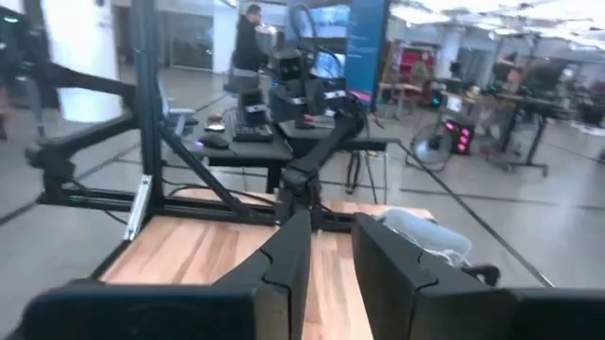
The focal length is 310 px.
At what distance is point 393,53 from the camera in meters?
5.25

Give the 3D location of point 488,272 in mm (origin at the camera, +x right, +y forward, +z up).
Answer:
(401, 665, -218)

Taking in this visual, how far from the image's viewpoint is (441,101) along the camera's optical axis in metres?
5.23

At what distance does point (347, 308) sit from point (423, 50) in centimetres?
548.7

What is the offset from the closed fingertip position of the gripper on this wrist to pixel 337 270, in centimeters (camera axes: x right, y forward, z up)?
(6.4, 54.4, -19.0)

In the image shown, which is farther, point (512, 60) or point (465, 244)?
point (512, 60)

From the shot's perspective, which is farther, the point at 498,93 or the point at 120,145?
the point at 498,93

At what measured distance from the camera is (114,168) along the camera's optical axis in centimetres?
297.2

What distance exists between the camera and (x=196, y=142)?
108.0 cm

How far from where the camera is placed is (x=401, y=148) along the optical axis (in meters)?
4.73

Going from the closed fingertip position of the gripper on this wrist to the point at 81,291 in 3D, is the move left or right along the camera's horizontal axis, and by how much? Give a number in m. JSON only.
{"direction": "left", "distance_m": 0.036}

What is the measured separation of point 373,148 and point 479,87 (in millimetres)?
4818

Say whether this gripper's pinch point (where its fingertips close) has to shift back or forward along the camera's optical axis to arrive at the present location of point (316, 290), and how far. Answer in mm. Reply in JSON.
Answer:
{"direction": "forward", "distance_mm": 483}

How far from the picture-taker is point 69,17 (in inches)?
125.52

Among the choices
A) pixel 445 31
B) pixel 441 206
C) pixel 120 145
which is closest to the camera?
pixel 441 206

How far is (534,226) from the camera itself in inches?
117.67

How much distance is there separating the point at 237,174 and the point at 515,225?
118.02 inches

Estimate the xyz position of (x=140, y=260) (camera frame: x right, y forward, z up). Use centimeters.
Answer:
(-32.2, 60.9, -17.5)

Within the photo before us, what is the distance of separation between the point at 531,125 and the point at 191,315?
19.170ft

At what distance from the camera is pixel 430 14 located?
501.2 cm

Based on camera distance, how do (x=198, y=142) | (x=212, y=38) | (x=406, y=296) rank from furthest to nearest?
(x=212, y=38) → (x=198, y=142) → (x=406, y=296)

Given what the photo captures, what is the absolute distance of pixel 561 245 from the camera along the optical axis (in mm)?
2711

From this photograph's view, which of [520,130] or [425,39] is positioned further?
[425,39]

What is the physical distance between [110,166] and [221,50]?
248.1 centimetres

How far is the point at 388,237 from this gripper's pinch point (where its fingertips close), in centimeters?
2.8

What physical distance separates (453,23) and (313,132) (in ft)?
16.75

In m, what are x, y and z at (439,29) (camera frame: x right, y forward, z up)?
(2.244, 5.061, 2.345)
